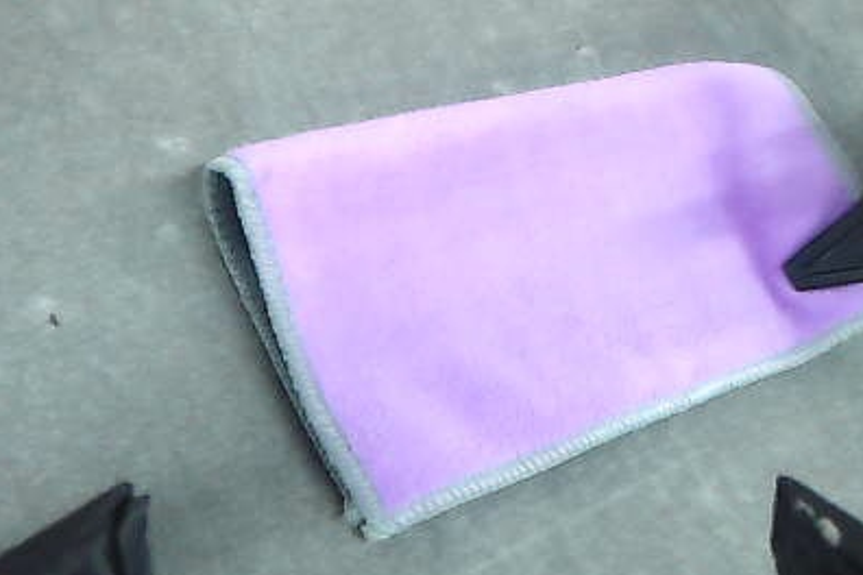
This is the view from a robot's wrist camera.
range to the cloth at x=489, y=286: 31.7 centimetres
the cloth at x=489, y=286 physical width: 12.3 centimetres
